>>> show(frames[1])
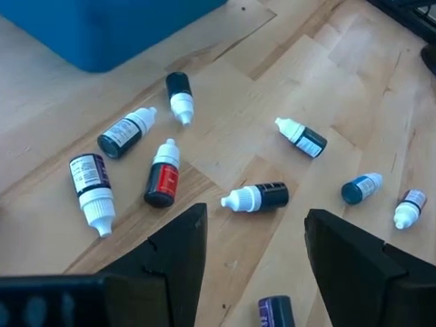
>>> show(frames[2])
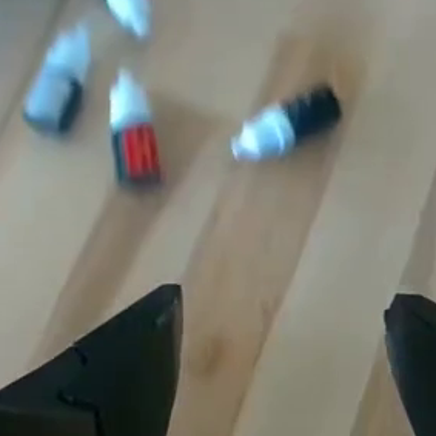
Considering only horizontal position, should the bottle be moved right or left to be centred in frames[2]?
left
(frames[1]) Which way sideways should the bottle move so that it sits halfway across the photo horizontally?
right
